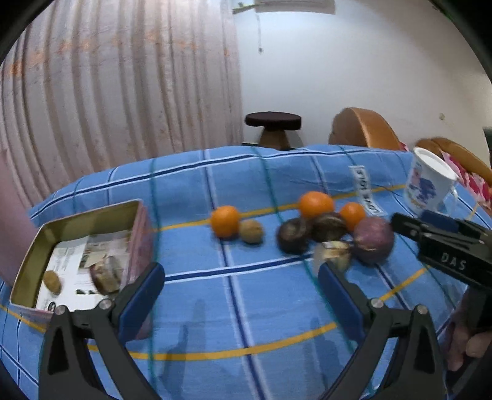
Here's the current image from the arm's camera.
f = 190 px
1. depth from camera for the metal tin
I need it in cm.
Roughly 19.5 cm
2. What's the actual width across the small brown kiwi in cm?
Roughly 2.7 cm
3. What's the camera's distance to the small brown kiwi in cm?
Roughly 19.7 cm
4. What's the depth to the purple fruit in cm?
Roughly 14.6 cm
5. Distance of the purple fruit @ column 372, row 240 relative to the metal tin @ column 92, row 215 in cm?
Roughly 32.9 cm
